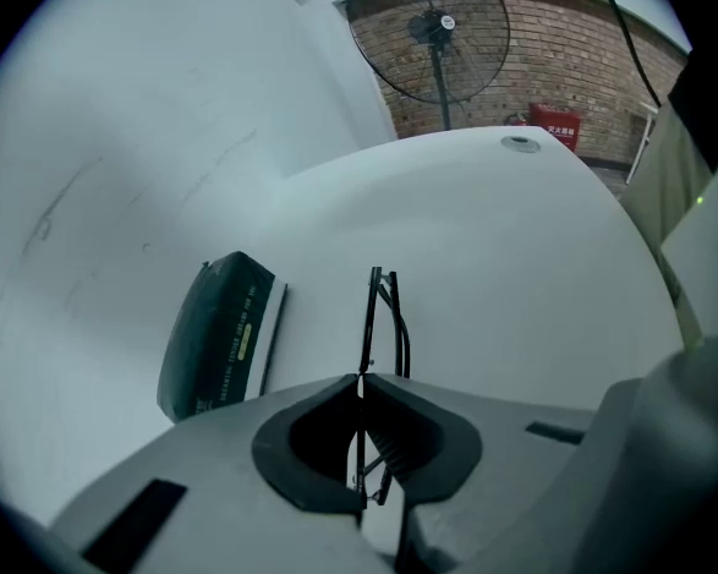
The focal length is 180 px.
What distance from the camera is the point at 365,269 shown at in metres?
0.18

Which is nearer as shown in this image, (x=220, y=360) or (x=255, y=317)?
(x=220, y=360)

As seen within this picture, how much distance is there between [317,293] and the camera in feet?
0.61

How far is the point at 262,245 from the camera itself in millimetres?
284

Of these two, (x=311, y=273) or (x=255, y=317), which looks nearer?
(x=255, y=317)

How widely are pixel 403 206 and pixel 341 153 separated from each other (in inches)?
30.55

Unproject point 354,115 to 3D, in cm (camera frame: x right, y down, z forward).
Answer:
(-2.8, -109.7, 92.6)

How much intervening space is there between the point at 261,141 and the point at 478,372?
22.94 inches

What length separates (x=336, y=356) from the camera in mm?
147

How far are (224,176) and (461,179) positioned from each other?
16.15 inches

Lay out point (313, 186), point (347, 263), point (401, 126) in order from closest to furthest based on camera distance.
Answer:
point (347, 263), point (313, 186), point (401, 126)

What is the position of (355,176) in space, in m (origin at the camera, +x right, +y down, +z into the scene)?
(-0.006, -0.184, 0.280)

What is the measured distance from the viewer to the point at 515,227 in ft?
0.47

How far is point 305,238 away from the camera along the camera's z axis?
243 mm

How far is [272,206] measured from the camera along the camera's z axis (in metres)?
0.36

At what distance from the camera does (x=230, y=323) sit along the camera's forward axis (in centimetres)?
13.3

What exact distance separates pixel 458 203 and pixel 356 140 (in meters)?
1.10
